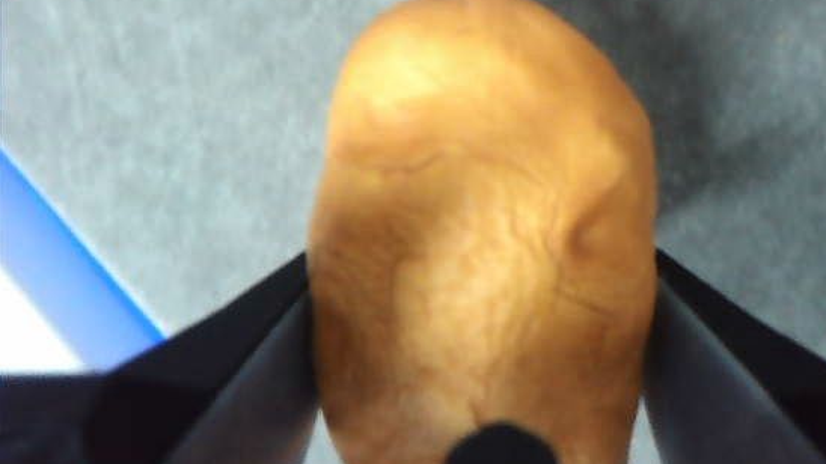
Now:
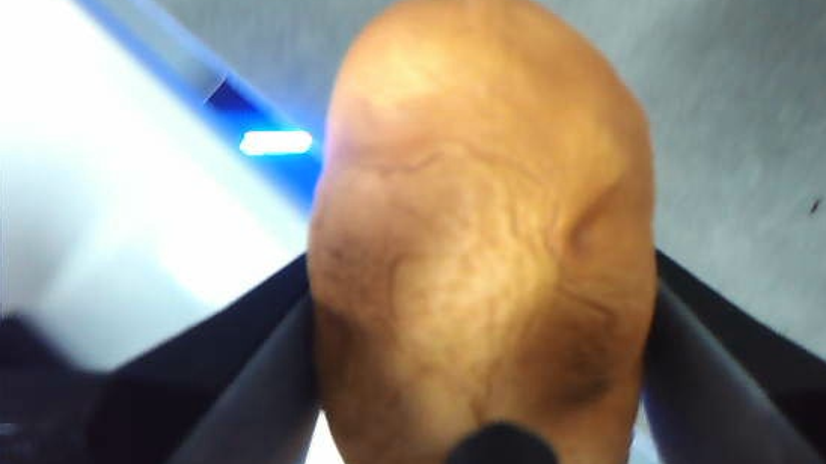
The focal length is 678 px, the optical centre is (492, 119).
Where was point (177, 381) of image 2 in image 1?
on the gripper
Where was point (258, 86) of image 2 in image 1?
[131, 272]
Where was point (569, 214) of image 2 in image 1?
moved
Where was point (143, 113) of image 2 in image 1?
out of view
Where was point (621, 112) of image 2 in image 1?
moved
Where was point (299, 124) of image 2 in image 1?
hidden
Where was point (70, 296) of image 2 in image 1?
out of view
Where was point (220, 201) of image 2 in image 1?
hidden
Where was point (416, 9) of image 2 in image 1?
moved
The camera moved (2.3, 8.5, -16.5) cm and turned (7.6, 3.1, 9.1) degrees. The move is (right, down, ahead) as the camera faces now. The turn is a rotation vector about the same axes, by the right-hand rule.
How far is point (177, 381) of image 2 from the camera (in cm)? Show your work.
In image 1: it moves with the camera, so can't triangulate
Depth by eye ≈ 7.5 cm
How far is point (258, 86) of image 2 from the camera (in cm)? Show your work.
In image 1: (131, 272)
Lens distortion: small
Without the rotation = (131, 272) rotated by (-7.6, -3.1, -9.1) degrees = (103, 440)
Disparity in y = 440 - 86 = 354 px
Pixels from centre = 440 - 119 = 321 px
Depth = (focal length · move down - pixels from centre · move ahead) / disparity = (678 · 8.5 - 321 · (-16.5)) / 354 = (5763 - (-5296.5)) / 354 = 11059.5 / 354 = 31.2 cm
